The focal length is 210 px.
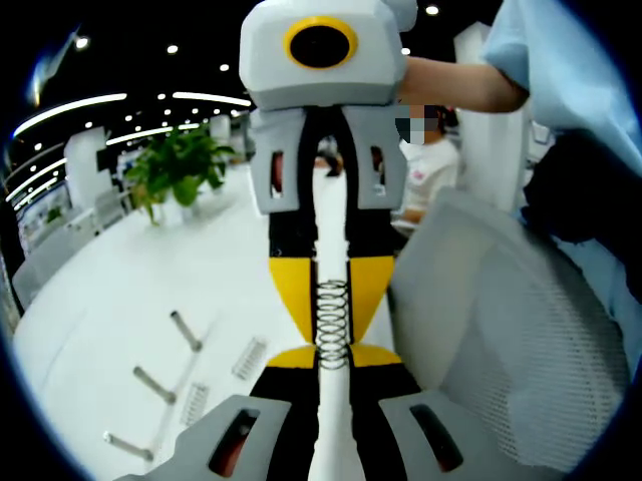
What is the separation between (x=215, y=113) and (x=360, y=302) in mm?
6352

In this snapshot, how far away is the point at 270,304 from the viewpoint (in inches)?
10.45

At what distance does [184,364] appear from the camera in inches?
6.84

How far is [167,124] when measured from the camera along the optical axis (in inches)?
142.31

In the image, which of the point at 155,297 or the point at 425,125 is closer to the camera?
the point at 155,297

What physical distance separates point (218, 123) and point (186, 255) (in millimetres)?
5855

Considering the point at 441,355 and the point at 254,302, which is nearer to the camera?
the point at 441,355

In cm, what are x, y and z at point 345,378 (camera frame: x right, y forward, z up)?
(1.8, 17.4, -12.6)

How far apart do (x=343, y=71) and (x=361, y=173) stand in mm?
50

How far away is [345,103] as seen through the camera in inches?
3.70

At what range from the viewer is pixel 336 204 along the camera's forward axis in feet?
1.921

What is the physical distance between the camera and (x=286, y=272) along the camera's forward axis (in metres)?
0.098

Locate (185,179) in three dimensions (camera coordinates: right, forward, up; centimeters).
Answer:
(-37.5, 45.3, 17.4)

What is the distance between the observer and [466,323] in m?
0.155

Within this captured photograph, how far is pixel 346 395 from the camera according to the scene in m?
0.158

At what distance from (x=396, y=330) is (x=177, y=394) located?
263 millimetres

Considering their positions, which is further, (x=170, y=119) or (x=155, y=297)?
(x=170, y=119)

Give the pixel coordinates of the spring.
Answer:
[331, 321]
